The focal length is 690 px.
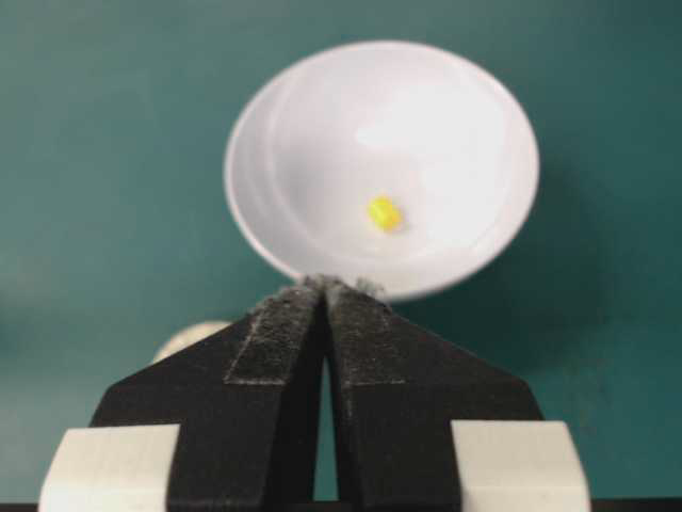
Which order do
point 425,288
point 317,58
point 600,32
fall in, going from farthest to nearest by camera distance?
point 600,32 → point 317,58 → point 425,288

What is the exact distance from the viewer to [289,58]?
46.3cm

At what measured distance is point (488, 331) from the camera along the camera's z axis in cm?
36.3

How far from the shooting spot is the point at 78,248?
40.7cm

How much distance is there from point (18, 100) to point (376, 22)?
24.8 centimetres

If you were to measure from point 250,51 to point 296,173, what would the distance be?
13.3 centimetres

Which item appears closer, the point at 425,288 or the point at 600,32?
the point at 425,288

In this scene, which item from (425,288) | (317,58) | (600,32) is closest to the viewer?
(425,288)

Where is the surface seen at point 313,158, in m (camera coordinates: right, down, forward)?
(-0.013, -0.061, 0.391)

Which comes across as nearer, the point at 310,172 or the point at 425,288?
the point at 425,288

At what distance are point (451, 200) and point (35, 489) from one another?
26.1 centimetres

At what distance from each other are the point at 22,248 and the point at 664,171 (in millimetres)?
377

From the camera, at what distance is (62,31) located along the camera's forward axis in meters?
0.494

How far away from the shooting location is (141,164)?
0.432 meters

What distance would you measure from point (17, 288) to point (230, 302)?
0.126 metres

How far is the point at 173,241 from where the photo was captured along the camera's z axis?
404 millimetres

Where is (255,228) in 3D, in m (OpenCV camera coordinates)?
(-0.038, -0.017, 0.325)

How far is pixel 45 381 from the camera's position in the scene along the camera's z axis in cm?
37.0

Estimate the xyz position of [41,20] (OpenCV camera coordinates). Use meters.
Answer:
(-0.214, -0.177, 0.501)

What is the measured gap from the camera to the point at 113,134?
17.54 inches

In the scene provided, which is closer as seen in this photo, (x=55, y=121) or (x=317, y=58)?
(x=317, y=58)

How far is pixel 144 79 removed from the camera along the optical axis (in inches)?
18.33

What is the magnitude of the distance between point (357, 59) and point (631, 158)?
170 mm
